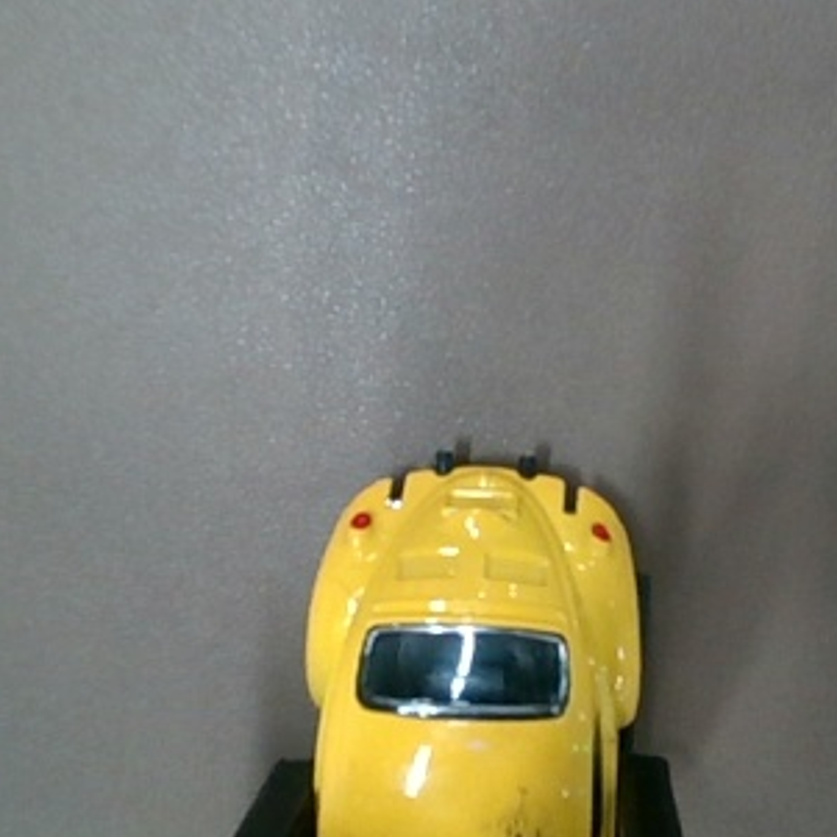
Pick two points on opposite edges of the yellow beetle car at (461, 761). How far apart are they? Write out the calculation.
True size ~ 3.9 cm
Edge pixels: (314, 761), (615, 763)
Size in the image = sqrt((615 - 314)**2 + (763 - 761)**2) = 301 px
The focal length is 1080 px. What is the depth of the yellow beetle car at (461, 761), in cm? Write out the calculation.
Distance from the camera = focal length * true size / size in the image = 1080 * 3.9 / 301 = 14.0 cm
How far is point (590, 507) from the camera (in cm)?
15.6
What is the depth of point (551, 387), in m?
0.162
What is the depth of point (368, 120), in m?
0.158
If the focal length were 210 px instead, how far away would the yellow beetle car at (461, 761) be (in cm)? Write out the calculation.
Distance from the camera = focal length * true size / size in the image = 210 * 3.9 / 301 = 2.7 cm
